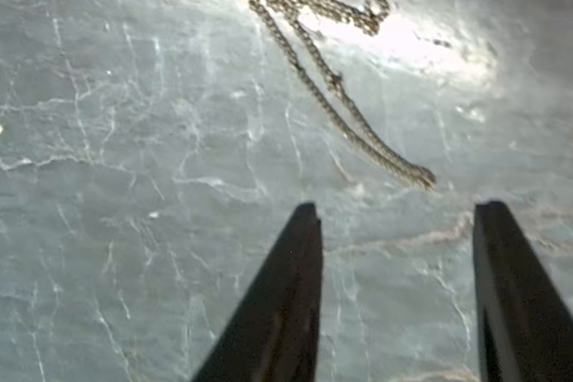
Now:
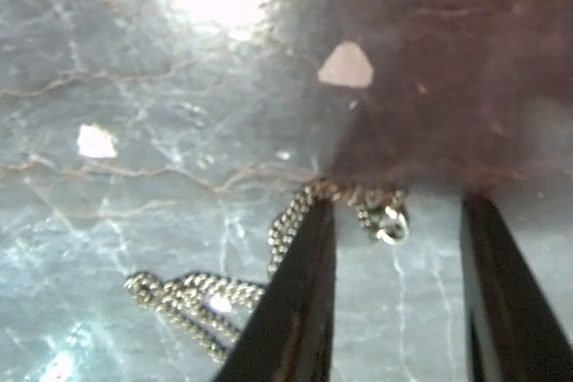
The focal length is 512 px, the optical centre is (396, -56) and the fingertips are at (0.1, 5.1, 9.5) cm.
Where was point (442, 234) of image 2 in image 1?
out of view
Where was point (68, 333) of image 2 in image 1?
[175, 35]
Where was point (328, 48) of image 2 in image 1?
out of view
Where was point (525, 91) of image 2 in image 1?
out of view
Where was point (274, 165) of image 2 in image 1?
out of view
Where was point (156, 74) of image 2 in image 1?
out of view
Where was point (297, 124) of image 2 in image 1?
out of view
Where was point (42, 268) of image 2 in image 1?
out of view
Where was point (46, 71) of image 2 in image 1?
out of view
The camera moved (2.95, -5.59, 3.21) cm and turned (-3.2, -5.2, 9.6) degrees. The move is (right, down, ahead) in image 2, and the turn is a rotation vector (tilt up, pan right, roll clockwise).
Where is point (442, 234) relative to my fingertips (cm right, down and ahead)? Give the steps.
Match in image 1: out of view, so can't triangulate
Depth ≈ 9.8 cm
Right of the camera ≈ 0.9 cm
Down from the camera ≈ 5.2 cm
From the fingertips = (right, down, depth) - fingertips = (0.9, 5.2, 9.8) - (0.1, 5.1, 9.5) = (0.8, 0.1, 0.3) cm
Between the fingers? yes
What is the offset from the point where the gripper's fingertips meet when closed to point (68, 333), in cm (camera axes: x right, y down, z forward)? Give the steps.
Match in image 1: (175, 35)
Lens distortion: small
With the camera's turn undone = (175, 35) rotated by (3.2, 5.2, -9.6) degrees = (245, 34)
Parallax in y = 34 - 333 = -299 px
Pixels from centre = 34 - (-56) = 90 px
Depth = (focal length · move down - pixels from centre · move ahead) / parallax = (512 · (-5.59) - 90 · 3.21) / (-299) = (-2862.08 - 288.9) / (-299) = -3150.98 / (-299) = 10.5 cm
Right of the camera ≈ -6.7 cm
Down from the camera ≈ 7.5 cm
From the fingertips = (right, down, depth) - fingertips = (-6.7, 7.5, 10.5) - (0.1, 5.1, 9.5) = (-6.8, 2.4, 1.0) cm
Between the fingers? no
